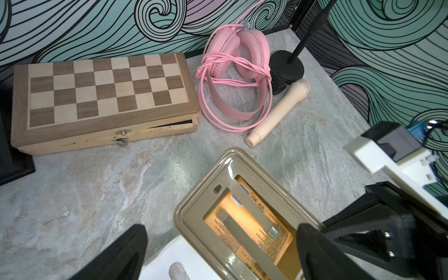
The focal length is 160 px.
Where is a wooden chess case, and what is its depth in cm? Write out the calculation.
Pixel: (104, 89)
Edges: (100, 58), (107, 144)
Apparent size = √((107 − 100)² + (144 − 58)²) = 86 px
True size ≈ 15.3 cm
Distance = focal length × true size / apparent size = 160 × 15.3 / 86 = 28.5 cm
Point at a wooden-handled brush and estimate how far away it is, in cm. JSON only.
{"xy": [278, 111], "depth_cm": 36.8}
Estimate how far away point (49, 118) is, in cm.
24.8
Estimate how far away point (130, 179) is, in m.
0.287
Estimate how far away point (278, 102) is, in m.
0.383
